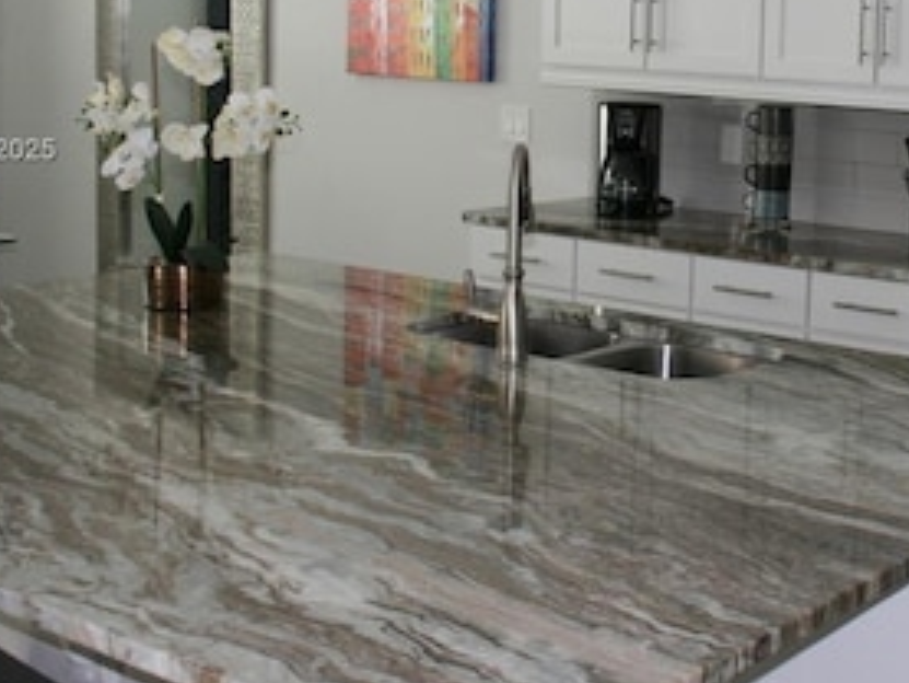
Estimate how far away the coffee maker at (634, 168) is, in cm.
521.1
